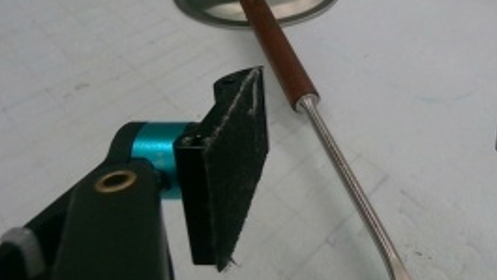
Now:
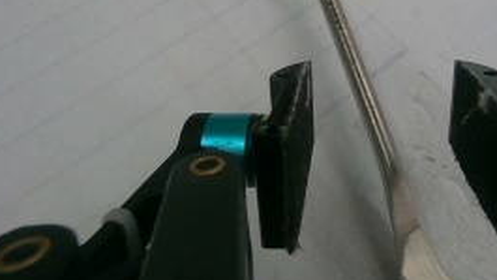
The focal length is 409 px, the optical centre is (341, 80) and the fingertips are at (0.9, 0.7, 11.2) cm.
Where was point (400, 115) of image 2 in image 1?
[391, 223]
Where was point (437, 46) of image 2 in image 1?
[410, 170]
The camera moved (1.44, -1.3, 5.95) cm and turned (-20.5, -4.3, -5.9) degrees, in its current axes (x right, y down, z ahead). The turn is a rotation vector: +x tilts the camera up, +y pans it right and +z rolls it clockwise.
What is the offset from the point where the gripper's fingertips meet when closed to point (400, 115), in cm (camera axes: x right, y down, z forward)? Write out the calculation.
Same point in image 1: (391, 223)
Lens distortion: small
Without the rotation = (391, 223) rotated by (20.5, 4.3, 5.9) degrees = (412, 78)
Parallax in y = 78 - 115 = -37 px
Pixels from centre = 78 - 80 = -2 px
Depth = (focal length * move down - pixels from centre * move ahead) / parallax = (409 * (-1.3) - (-2) * 5.95) / (-37) = (-531.7 - (-11.9)) / (-37) = -519.8 / (-37) = 14.0 cm
Right of the camera = (x - centre x) * depth / focal length = (400 - 341) * 14.0 / 409 = 2.0 cm
Down from the camera = (y - centre y) * depth / focal length = (115 - 80) * 14.0 / 409 = 1.2 cm
From the fingertips = (right, down, depth) - fingertips = (2.0, 1.2, 14.0) - (0.9, 0.7, 11.2) = (1.1, 0.5, 2.8) cm
Would the fingertips close on that exact spot? no
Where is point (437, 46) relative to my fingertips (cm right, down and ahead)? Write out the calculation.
Same point in image 1: (410, 170)
Lens distortion: small
Without the rotation = (410, 170) rotated by (20.5, 4.3, 5.9) degrees = (439, 31)
Parallax in y = 31 - 46 = -15 px
Pixels from centre = 31 - 80 = -49 px
Depth = (focal length * move down - pixels from centre * move ahead) / parallax = (409 * (-1.3) - (-49) * 5.95) / (-15) = (-531.7 - (-291.55)) / (-15) = -240.15 / (-15) = 16.0 cm
Right of the camera = (x - centre x) * depth / focal length = (437 - 341) * 16.0 / 409 = 3.8 cm
Down from the camera = (y - centre y) * depth / focal length = (46 - 80) * 16.0 / 409 = -1.3 cm
From the fingertips = (right, down, depth) - fingertips = (3.8, -1.3, 16.0) - (0.9, 0.7, 11.2) = (2.9, -2.0, 4.8) cm
Would the fingertips close on that exact spot? no
